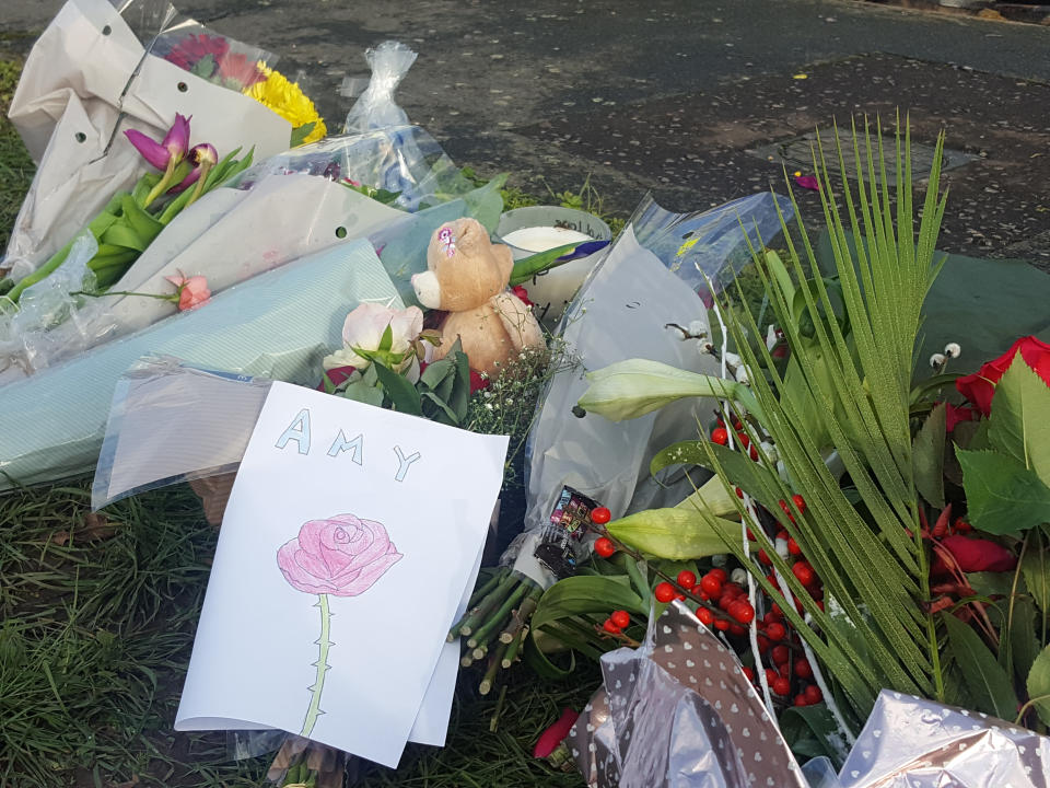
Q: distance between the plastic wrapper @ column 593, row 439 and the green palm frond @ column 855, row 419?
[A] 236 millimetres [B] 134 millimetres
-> A
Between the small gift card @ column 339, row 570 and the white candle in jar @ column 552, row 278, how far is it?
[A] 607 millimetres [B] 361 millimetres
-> B
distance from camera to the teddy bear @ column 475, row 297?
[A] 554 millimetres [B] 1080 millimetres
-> B
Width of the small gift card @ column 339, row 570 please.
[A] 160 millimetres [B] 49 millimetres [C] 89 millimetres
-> A
